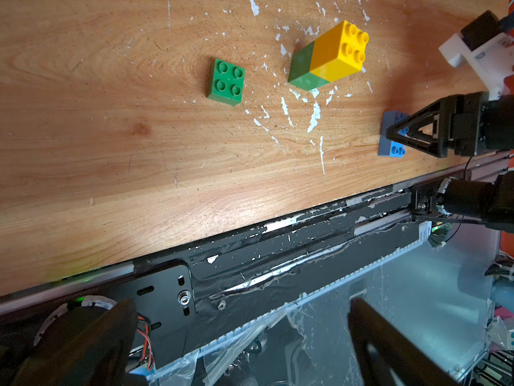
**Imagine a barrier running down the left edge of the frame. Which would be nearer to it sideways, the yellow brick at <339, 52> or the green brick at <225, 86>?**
the green brick

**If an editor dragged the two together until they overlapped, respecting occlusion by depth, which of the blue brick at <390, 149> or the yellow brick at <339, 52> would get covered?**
the blue brick

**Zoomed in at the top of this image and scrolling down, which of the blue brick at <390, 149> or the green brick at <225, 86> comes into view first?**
the green brick

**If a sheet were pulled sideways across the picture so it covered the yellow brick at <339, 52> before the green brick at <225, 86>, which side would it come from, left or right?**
right

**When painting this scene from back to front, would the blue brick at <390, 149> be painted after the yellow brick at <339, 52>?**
no

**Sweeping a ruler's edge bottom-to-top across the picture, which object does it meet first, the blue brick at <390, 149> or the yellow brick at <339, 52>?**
the blue brick

